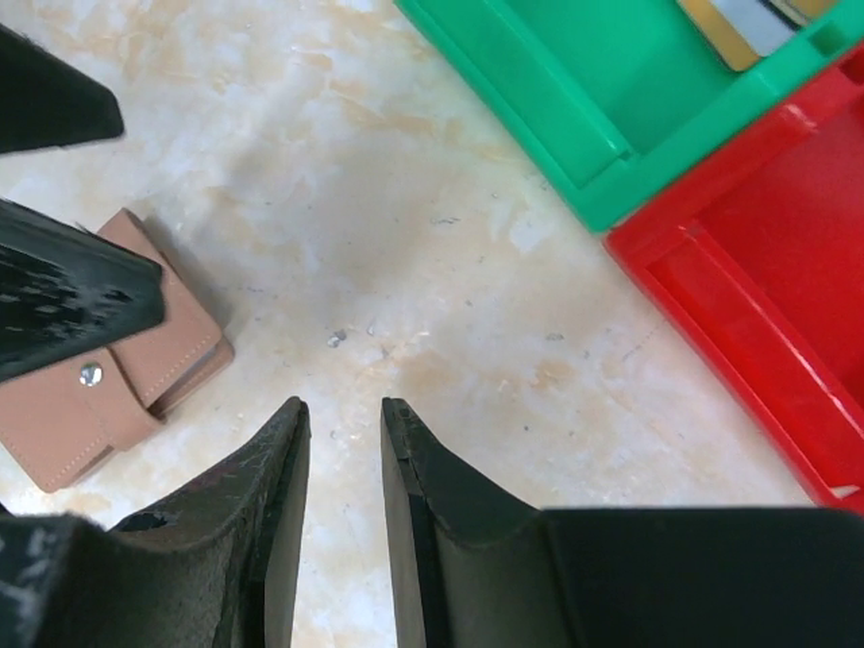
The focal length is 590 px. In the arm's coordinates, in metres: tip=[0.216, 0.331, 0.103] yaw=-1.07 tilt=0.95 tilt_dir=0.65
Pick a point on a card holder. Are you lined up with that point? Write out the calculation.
Card holder: at (77, 411)
Spot straight below the gripper: (394, 392)
Error right in the picture ~ -0.128 m
Error up in the picture ~ -0.010 m
Picture right, in the arm's axes = (cos(yaw), sin(yaw)) = (cos(-1.07), sin(-1.07)) = (0.480, -0.877)
Picture up, in the arm's axes = (-sin(yaw), cos(yaw)) = (0.877, 0.480)
Move = error right * picture right + error up * picture up = -0.128 * (0.480, -0.877) + (-0.010) * (0.877, 0.480) = (-0.070, 0.107) m
New position = tip + move = (0.216, 0.331) + (-0.070, 0.107) = (0.146, 0.438) m
Distance to move = sqrt((-0.070)**2 + 0.107**2) = 0.128 m
Lined up (within 0.02 m)? 0.128 >= 0.02, so no
